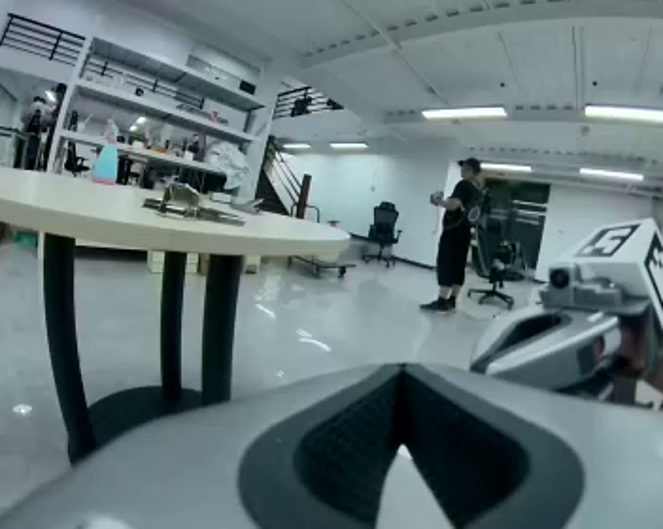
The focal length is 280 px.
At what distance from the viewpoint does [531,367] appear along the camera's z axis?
0.13 metres

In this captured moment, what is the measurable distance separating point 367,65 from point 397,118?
4.428 feet

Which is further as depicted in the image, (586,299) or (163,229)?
(163,229)

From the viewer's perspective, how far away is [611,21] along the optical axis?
925mm

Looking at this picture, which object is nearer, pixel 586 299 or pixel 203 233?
pixel 586 299

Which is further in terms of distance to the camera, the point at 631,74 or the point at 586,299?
the point at 631,74

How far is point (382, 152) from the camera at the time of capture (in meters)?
4.82

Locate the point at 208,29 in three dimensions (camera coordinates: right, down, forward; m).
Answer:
(-1.691, -2.832, 2.824)

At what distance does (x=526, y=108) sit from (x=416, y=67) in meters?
1.64

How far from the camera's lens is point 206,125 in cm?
251.8

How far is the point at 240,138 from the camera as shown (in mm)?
2941

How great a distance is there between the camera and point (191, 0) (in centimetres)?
224.4

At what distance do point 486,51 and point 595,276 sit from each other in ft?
10.21

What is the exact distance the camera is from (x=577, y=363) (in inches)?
4.89

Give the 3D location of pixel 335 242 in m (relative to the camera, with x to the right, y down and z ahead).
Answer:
(0.006, -0.037, 0.497)

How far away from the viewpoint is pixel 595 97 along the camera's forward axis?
1.99 meters

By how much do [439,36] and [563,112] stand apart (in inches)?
81.43

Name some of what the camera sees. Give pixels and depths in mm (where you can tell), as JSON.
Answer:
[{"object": "table", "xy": [67, 210]}, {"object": "person", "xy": [456, 235], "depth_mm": 2474}]
